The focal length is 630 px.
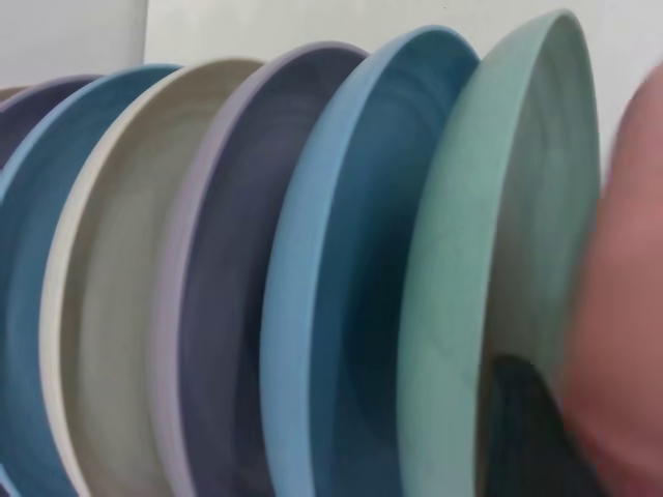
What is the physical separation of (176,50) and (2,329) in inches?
10.59

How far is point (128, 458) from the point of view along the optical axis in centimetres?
19.7

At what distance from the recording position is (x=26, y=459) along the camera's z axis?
8.18 inches

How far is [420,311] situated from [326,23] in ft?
0.924

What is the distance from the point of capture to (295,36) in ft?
1.268

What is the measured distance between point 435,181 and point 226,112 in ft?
0.231

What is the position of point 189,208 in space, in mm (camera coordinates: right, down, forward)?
(-40, -13, 172)

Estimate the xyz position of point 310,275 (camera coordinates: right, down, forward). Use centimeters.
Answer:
(-0.7, 0.5, 15.5)

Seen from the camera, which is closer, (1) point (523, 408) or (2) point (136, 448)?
(1) point (523, 408)

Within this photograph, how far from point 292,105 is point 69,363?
10.4 centimetres

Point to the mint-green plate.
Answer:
(497, 260)

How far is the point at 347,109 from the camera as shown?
17.4cm

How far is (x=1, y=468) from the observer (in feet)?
0.659

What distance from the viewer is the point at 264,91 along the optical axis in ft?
0.635

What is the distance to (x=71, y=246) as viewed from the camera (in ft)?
0.599

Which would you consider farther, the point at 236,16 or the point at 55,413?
the point at 236,16

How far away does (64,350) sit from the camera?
0.593 ft

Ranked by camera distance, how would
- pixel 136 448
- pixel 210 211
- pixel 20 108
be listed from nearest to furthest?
pixel 210 211
pixel 136 448
pixel 20 108
